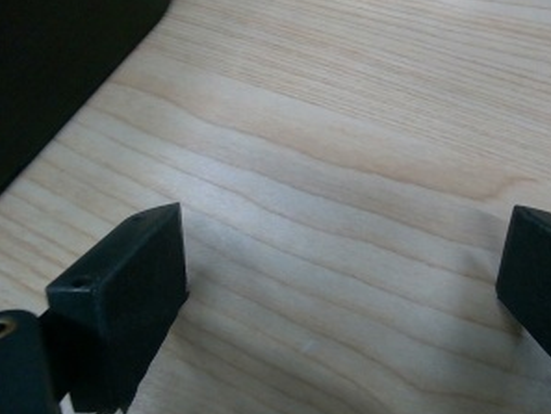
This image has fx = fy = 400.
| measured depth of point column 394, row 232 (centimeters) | 10.6 |
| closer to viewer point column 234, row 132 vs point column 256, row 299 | point column 256, row 299 |
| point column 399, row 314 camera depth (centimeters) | 9.6 |
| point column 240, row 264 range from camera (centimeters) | 10.5 |
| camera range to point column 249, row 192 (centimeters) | 11.5 |
